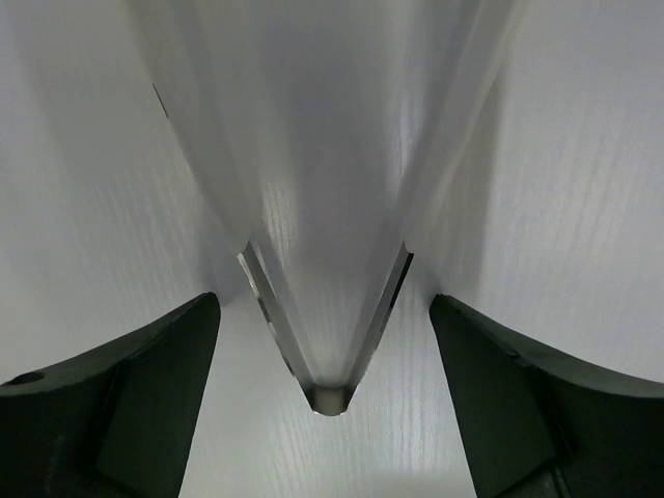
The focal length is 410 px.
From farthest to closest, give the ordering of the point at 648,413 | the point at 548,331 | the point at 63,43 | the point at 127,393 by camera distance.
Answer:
the point at 548,331 > the point at 63,43 > the point at 127,393 > the point at 648,413

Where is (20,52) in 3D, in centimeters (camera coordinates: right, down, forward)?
(-8.9, -5.7, 11.4)

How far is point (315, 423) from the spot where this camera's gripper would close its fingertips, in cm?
6.5

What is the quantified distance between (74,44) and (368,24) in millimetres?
83

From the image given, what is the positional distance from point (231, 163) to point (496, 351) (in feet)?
0.305

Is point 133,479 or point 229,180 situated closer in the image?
point 133,479

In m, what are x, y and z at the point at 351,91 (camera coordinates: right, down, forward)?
(0.005, -0.046, 0.116)

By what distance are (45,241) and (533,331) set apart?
0.182m

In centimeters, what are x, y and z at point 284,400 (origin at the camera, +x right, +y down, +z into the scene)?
(-2.1, 6.4, 17.4)

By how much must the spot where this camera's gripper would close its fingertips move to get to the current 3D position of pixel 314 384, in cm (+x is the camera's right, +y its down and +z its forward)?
(-0.6, 3.6, 2.0)

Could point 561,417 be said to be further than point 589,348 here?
No

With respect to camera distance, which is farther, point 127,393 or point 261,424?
point 261,424

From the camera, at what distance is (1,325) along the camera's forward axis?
15.9 cm

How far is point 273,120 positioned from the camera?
0.396 ft

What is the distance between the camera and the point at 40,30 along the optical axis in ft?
0.364

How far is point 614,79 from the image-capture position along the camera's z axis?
0.370 ft

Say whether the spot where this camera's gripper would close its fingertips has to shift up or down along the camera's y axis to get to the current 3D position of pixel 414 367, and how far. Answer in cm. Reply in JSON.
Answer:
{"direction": "down", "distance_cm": 2.7}

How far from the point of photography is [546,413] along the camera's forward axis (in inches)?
2.95

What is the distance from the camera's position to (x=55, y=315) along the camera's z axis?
0.157 meters

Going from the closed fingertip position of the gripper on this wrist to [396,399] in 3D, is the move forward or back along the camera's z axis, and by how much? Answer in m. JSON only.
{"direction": "forward", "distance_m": 0.023}

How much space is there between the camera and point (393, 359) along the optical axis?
16.2 centimetres

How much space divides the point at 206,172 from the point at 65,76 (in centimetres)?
4.7

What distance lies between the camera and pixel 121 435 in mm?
81

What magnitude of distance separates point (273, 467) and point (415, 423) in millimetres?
74

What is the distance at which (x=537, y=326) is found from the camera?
0.153m

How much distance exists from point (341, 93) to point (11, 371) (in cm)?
17.9

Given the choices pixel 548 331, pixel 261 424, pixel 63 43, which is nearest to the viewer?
pixel 63 43
